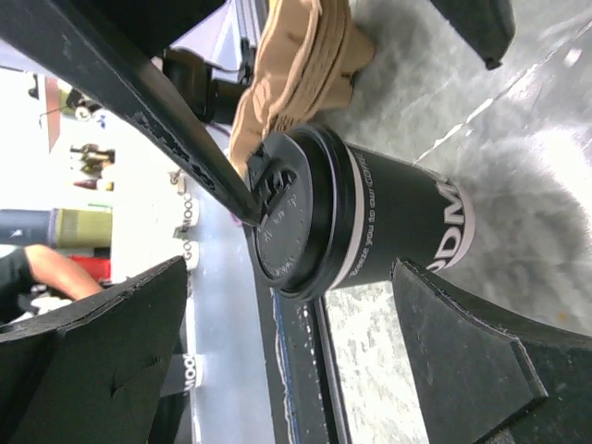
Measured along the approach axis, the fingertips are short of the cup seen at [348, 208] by 20 millimetres.
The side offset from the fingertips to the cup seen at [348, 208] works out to 24 millimetres right.
